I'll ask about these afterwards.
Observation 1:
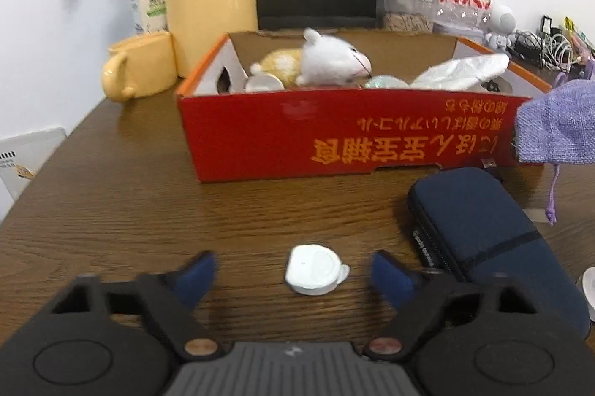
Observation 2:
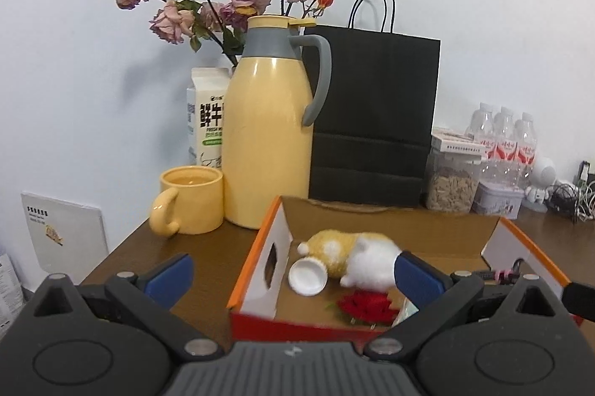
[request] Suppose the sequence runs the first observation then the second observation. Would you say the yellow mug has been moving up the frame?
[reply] no
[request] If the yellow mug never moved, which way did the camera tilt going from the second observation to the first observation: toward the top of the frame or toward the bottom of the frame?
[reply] toward the bottom of the frame
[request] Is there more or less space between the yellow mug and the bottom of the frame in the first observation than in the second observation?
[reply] more
